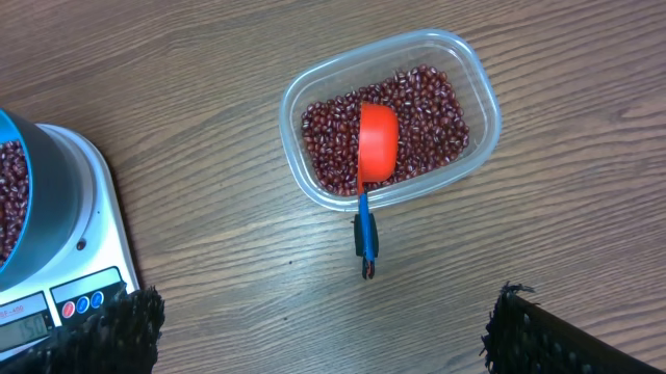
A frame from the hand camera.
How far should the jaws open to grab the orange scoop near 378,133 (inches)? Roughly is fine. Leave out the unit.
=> 1
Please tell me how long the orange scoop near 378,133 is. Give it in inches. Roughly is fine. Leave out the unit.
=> 2
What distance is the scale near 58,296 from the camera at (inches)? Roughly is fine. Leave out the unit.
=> 12
